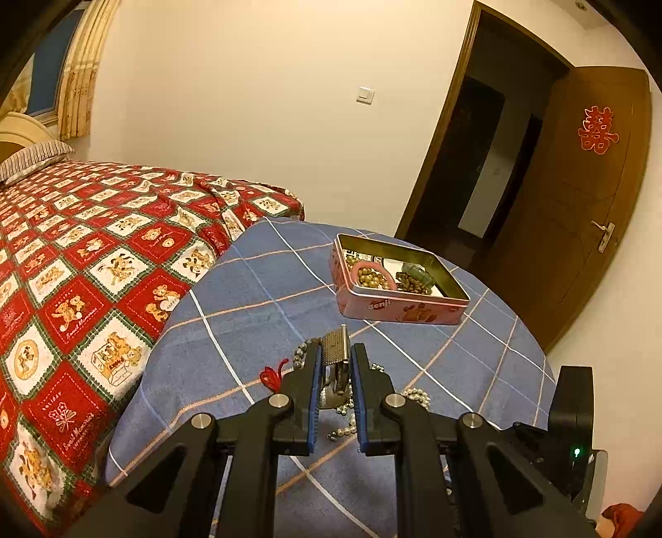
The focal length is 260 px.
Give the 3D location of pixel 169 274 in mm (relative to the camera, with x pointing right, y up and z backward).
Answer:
(-220, 15, -291)

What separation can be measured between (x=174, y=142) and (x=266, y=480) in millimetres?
2014

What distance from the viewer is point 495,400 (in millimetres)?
250

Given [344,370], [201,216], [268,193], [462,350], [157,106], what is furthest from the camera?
[157,106]

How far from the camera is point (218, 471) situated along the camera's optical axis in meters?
0.057

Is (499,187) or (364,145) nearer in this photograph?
(364,145)

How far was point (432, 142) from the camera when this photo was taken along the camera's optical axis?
1223mm

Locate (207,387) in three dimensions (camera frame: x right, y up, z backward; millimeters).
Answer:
(-105, -85, -182)

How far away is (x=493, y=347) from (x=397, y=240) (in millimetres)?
317

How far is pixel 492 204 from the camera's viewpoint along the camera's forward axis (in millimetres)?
2760

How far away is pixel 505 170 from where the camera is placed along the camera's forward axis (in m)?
2.464

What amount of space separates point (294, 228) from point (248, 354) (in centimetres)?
29.1

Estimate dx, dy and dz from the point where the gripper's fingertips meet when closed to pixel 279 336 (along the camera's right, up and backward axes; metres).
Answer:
(-0.056, -0.019, -0.132)

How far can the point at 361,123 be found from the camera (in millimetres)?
1230

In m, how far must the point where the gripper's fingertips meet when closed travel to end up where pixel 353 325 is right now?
0.182

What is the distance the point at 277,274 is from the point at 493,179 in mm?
3353

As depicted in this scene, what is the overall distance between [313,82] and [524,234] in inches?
63.38

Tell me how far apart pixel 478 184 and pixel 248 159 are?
107.32 inches

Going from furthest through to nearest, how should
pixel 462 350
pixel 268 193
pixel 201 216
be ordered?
pixel 268 193 > pixel 201 216 > pixel 462 350

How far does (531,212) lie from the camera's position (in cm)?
124.9

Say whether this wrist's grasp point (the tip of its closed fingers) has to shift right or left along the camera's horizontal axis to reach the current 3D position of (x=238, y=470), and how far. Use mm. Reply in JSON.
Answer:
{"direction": "left", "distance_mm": 23}

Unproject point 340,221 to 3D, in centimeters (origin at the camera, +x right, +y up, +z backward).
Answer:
(4.7, 40.4, -157.8)

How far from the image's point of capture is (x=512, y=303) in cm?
130.8

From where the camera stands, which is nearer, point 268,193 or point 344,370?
point 344,370

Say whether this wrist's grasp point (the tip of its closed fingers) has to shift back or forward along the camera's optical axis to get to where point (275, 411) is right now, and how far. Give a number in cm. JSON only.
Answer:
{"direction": "back", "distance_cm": 5.9}

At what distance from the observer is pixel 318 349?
113mm

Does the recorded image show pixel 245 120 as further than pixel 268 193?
Yes
